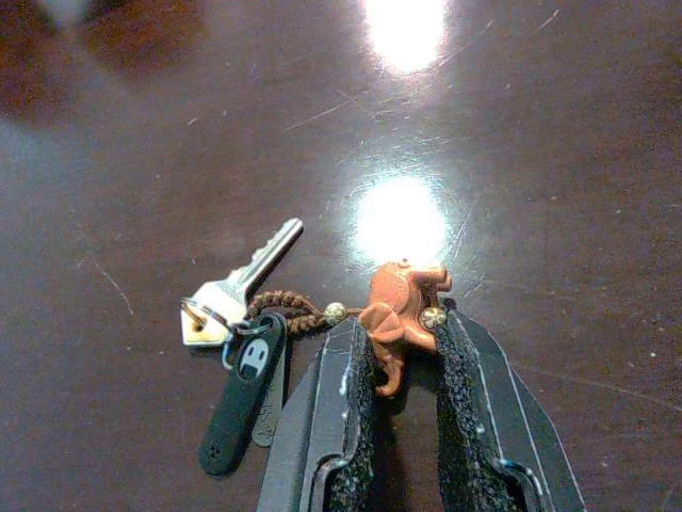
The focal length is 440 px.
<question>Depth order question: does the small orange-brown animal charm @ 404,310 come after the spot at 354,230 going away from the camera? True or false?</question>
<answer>false</answer>
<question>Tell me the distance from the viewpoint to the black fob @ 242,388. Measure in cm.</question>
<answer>10.9</answer>
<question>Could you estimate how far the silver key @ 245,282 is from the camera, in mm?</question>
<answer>127</answer>
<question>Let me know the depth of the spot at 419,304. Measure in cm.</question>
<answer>10.2</answer>
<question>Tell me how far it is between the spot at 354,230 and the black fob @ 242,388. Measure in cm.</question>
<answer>5.5</answer>
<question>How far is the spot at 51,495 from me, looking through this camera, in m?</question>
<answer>0.116</answer>
